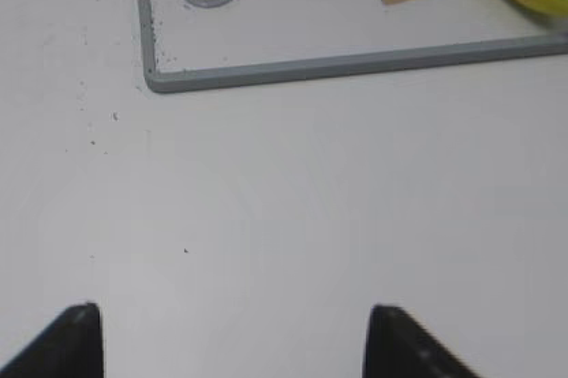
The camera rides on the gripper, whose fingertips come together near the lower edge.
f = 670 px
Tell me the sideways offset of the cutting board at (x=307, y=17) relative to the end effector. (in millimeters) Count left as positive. -51
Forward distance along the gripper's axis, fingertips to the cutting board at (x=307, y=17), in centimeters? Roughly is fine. 34
